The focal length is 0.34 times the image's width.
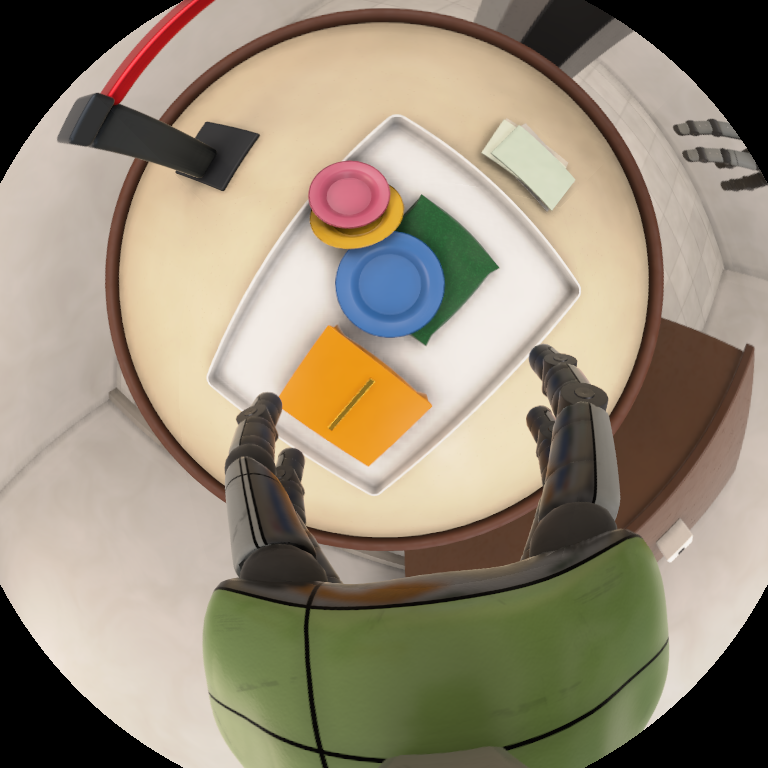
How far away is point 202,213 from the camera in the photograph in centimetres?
25.9

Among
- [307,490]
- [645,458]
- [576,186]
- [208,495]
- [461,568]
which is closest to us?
[576,186]

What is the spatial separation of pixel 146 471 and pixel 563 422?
6.363ft

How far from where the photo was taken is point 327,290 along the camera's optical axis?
0.308m

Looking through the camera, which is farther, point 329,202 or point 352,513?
point 352,513

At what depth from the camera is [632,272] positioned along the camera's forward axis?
0.884 feet

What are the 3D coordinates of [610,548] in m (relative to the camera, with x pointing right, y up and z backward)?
(0.032, -0.023, -0.022)

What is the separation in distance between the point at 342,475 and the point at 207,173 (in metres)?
0.523

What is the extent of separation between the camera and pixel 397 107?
20.4 cm

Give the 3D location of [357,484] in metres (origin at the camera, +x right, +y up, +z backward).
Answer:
(-0.044, -0.167, -0.410)

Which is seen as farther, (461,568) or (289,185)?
(461,568)

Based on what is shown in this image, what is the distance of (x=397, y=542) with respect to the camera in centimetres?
50.2

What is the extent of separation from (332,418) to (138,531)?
154.3cm

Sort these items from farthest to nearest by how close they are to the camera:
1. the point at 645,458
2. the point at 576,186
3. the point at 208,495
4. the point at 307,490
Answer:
1. the point at 208,495
2. the point at 645,458
3. the point at 307,490
4. the point at 576,186

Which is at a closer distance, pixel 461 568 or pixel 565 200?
pixel 565 200

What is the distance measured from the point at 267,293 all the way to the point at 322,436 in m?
0.213

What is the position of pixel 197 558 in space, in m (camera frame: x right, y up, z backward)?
(-1.028, -0.962, -0.948)

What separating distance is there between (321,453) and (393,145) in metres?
0.460

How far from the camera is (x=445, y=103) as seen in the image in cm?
19.6

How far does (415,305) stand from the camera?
0.957ft

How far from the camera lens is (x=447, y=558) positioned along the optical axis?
102.3 cm

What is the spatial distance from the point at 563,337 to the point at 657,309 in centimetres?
24.1

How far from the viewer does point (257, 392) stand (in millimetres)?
367
